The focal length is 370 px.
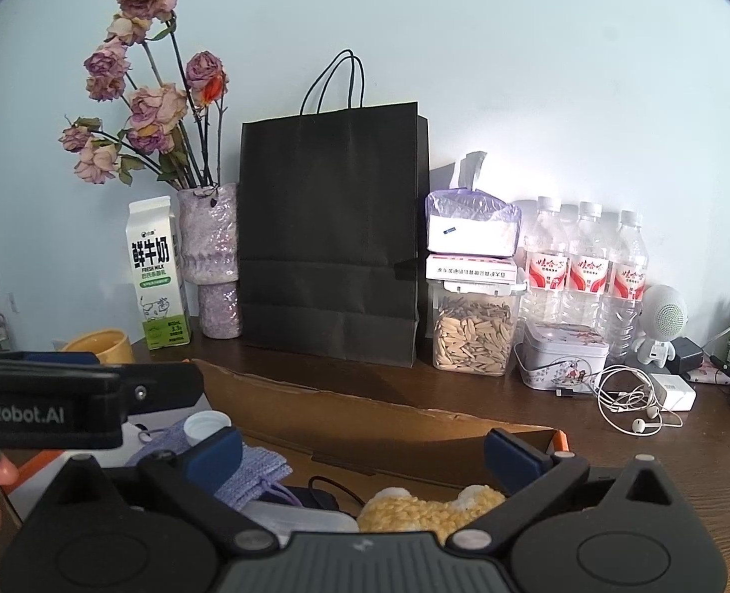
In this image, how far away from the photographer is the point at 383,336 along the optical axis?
470mm

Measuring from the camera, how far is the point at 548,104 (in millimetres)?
431

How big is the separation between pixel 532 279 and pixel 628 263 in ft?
0.483

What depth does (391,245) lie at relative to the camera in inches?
17.34

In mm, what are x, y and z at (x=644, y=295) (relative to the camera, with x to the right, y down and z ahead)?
(406, -16, 433)

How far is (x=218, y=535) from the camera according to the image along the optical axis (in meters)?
0.050

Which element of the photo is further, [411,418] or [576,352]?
[576,352]

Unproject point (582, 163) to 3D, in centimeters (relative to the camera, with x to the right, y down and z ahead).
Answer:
(30.4, -19.7, 43.9)

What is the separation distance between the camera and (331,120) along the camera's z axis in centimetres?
43.6

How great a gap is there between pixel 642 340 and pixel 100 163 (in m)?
0.829

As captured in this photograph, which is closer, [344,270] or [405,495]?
[405,495]

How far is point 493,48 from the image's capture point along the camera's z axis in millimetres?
429

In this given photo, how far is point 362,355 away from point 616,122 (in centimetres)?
50.3

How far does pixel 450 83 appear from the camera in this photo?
464 mm

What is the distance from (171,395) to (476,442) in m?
0.205

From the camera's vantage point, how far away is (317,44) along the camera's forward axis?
1.625 ft

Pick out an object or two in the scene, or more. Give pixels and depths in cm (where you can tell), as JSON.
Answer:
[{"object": "box", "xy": [364, 422], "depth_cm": 27.3}, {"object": "pouch", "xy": [254, 470], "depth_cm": 17.5}, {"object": "yellow knitted toy", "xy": [424, 515], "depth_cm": 17.1}, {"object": "tin", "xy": [564, 357], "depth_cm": 38.8}, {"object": "cap", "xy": [206, 427]}]

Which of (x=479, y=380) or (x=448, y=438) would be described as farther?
(x=479, y=380)
